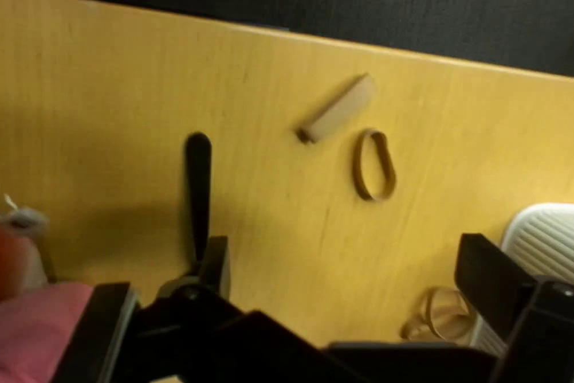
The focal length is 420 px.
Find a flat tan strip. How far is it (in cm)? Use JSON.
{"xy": [342, 109], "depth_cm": 27.8}
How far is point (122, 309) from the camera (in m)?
0.105
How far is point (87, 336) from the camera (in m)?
0.096
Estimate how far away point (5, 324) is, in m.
0.240
